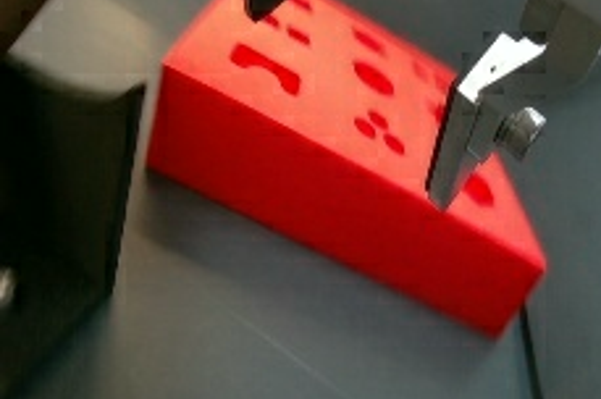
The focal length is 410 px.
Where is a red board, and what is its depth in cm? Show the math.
Pixel: (313, 122)
Opposite edges: (173, 48), (528, 225)
Size in the image = √((528 - 173)² + (225 - 48)²) = 397 px
Actual size ≈ 22.7 cm
Distance = focal length × actual size / size in the image = 410 × 22.7 / 397 = 23.4 cm
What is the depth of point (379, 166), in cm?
22.6
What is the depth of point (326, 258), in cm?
23.9
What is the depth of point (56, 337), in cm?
14.2
